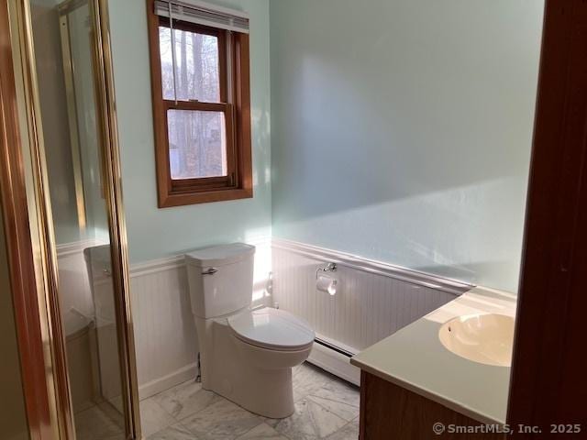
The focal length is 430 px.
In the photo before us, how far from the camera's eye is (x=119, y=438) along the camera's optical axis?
1561mm

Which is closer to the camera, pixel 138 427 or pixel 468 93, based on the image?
pixel 138 427

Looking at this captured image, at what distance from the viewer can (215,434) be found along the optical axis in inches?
86.0

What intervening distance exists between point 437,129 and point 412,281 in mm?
772

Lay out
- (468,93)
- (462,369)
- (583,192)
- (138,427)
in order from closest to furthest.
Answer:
(583,192) < (462,369) < (138,427) < (468,93)

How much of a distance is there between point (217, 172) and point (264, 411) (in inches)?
56.9

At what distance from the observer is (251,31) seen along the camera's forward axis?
269cm

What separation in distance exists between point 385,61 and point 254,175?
1.11 meters

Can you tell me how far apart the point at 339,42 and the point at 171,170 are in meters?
1.20

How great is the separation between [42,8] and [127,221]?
137 cm

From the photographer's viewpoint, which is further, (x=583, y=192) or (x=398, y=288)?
(x=398, y=288)

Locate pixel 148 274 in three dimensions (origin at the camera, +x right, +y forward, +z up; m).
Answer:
(-0.82, 2.42, -0.31)

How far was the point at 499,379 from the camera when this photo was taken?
1.22 metres

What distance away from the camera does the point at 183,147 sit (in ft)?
8.43

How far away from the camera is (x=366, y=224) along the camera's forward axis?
2.42 meters

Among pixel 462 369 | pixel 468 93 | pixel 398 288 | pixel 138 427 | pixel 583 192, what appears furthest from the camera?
pixel 398 288

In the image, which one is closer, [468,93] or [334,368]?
[468,93]

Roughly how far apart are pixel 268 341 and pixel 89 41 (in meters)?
1.53

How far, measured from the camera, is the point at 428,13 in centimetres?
201

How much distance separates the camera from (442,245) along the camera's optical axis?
83.0 inches

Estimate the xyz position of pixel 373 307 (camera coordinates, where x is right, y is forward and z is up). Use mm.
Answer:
(449, 2412, -490)

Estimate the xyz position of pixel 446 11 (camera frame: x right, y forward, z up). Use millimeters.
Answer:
(691, 1948, 944)

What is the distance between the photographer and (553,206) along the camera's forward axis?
19.3 inches
